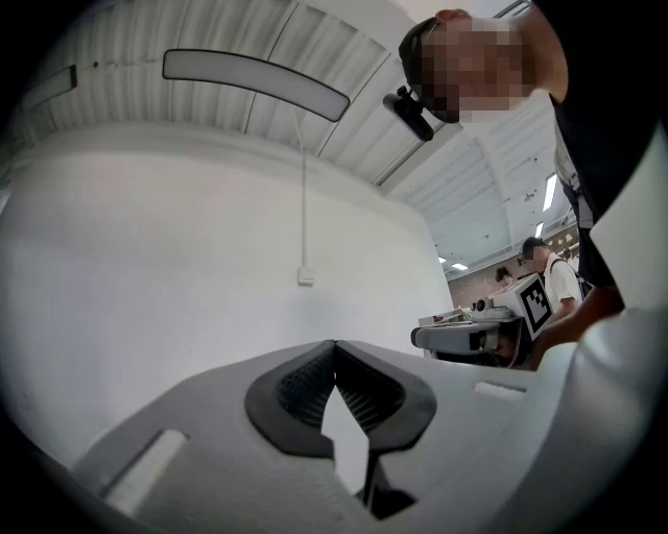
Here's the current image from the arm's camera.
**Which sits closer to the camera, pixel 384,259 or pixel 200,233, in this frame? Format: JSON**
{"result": "pixel 200,233"}

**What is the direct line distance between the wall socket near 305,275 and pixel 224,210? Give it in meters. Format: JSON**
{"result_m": 0.589}

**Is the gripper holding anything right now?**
No, the gripper's black fingers are closed together with nothing visible held between them.

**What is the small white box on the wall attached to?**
It is at the lower end of a thin vertical conduit running down the white wall.

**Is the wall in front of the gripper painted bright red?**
No, the wall is white.

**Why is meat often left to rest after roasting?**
So it keeps more of its juices

